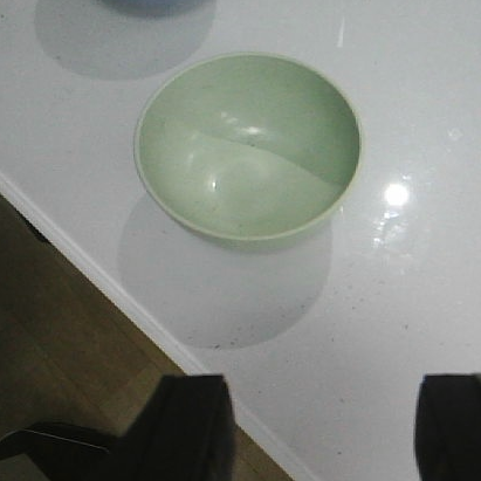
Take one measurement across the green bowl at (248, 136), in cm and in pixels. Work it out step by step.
Real size ≈ 12.9 cm
Edges: (136, 147), (359, 147)
Size in pixels = 359 − 136 = 223 px
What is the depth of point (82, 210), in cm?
38.0
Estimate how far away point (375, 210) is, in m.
0.390
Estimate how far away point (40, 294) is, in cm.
113.5
